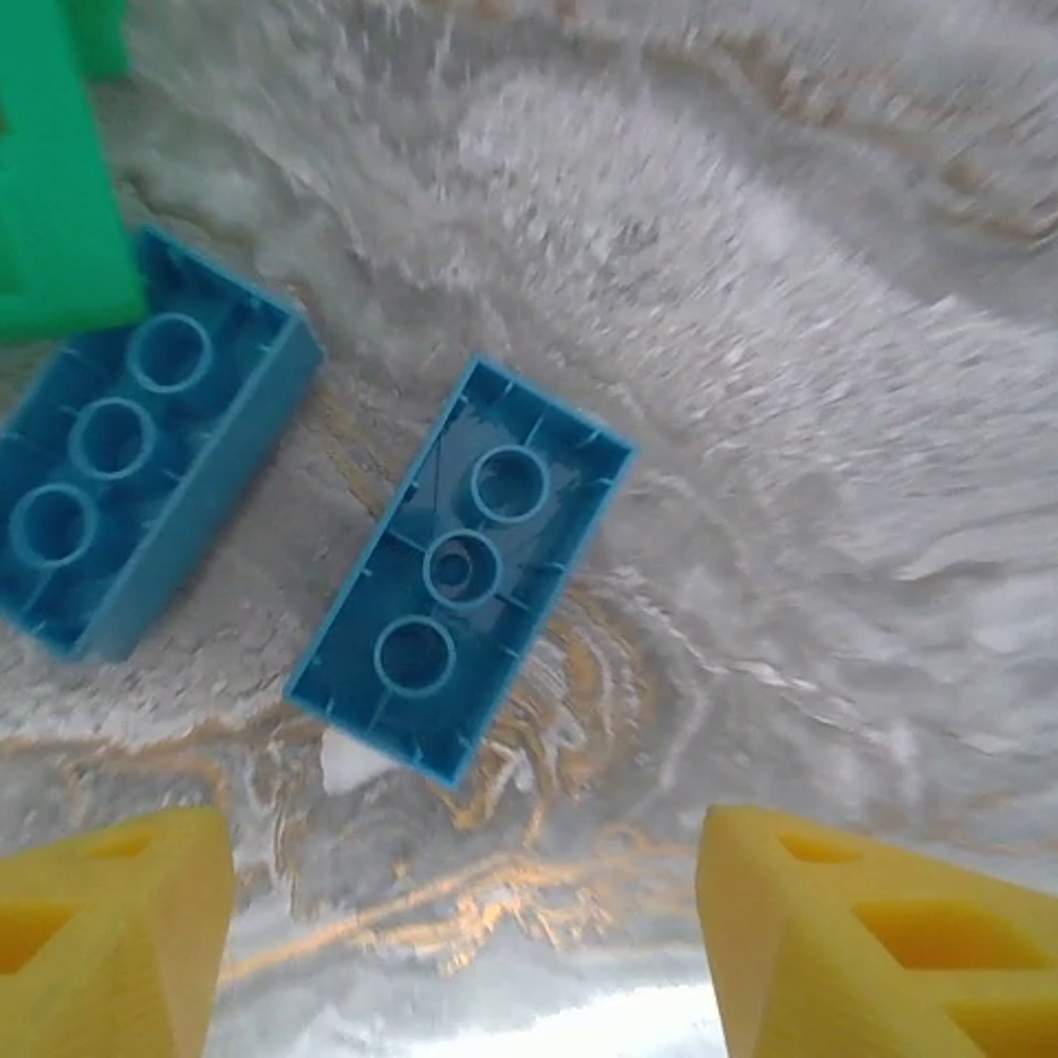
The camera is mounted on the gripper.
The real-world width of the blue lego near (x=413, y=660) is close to 0.031m.
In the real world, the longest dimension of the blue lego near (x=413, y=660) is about 0.063m.
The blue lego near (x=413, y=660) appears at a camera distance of 0.141m.
